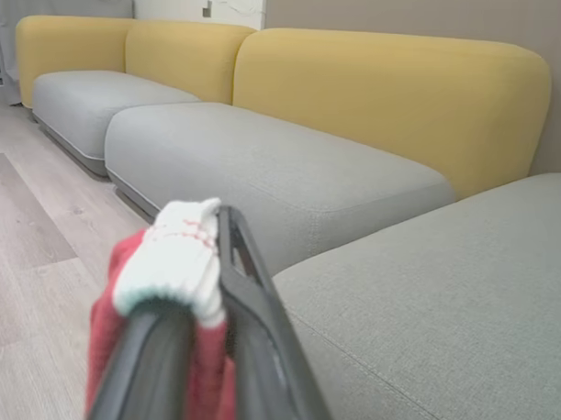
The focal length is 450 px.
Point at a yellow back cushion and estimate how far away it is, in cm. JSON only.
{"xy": [432, 98], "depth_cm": 124.4}
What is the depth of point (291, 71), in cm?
170.2
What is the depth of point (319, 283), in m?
0.631
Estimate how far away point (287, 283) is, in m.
0.651
